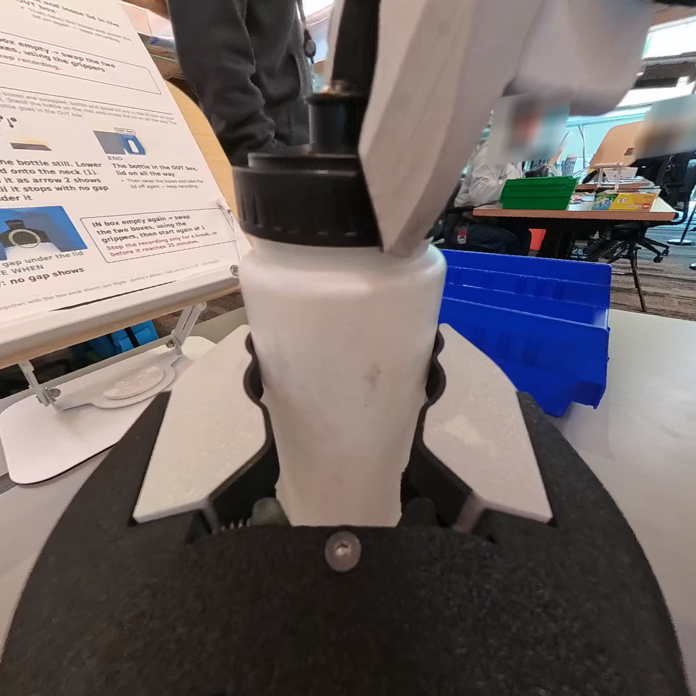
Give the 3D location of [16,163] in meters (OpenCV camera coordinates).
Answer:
(-0.245, -0.136, 0.216)

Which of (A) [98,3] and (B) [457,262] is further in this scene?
(B) [457,262]

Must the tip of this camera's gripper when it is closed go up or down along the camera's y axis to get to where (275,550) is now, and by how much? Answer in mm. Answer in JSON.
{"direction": "down", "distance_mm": 44}

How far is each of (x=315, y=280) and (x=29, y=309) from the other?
0.244 m

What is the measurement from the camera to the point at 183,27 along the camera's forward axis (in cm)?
46.7

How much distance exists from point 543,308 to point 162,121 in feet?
1.672

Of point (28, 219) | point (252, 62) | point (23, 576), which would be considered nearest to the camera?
point (23, 576)

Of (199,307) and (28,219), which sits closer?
(28,219)

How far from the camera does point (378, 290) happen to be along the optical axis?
3.00 inches

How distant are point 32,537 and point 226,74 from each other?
665mm

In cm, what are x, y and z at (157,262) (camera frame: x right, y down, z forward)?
(-17.2, -7.7, 26.4)

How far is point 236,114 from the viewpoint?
52.8cm

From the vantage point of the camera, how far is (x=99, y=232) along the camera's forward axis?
241 millimetres

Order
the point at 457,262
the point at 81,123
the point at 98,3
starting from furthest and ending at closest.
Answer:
the point at 457,262 → the point at 98,3 → the point at 81,123

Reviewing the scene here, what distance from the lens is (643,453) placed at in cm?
24.0

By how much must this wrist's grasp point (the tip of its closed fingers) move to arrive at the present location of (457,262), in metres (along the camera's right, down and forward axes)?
(0.176, -0.125, 0.321)

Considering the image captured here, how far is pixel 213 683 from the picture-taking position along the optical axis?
0.037 meters

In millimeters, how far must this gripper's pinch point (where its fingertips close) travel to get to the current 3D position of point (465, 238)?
2072

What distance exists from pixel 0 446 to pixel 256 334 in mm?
367

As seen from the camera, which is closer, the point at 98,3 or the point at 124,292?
the point at 124,292

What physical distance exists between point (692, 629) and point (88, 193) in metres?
0.484

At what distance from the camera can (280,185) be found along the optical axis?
0.224ft

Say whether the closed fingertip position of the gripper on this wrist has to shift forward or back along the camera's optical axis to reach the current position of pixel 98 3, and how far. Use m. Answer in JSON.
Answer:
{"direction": "forward", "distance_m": 0.145}

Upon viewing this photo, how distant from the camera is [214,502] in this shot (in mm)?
60

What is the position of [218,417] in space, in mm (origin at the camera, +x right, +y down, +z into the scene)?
(-35, 19, 79)

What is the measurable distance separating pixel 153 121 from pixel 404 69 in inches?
14.45

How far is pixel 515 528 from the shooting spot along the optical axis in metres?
0.056
